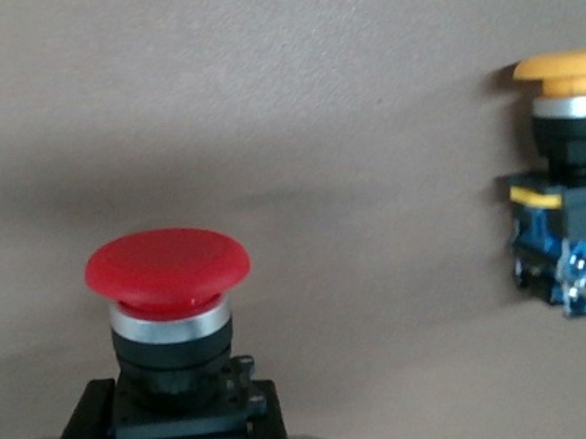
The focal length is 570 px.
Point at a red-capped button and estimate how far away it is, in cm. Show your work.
Location: (167, 274)
Edges: (86, 274), (246, 274)
Apparent size = 246 - 86 = 160 px
Actual size ≈ 3.6 cm
Distance from the camera = focal length × actual size / apparent size = 570 × 3.6 / 160 = 12.8 cm
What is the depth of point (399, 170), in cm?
18.5
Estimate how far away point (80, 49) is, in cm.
17.7
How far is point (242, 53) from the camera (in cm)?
17.8
